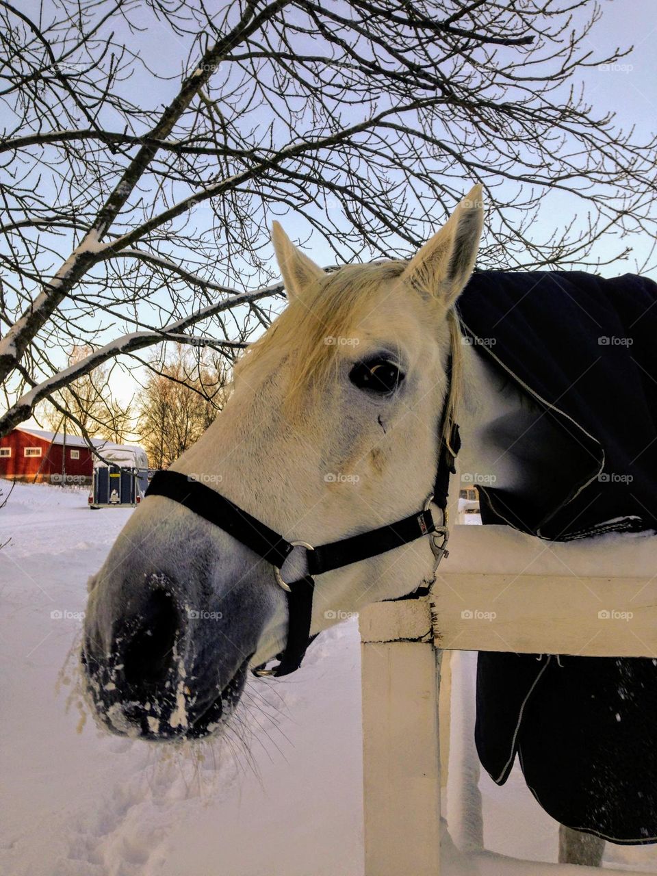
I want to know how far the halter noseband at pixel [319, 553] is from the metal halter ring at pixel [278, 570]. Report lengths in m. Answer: 0.050
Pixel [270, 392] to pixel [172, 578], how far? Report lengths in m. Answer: 0.234
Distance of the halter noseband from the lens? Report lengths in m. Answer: 0.679
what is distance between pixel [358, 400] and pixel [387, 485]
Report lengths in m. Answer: 0.109
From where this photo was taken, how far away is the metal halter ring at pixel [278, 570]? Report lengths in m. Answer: 0.661
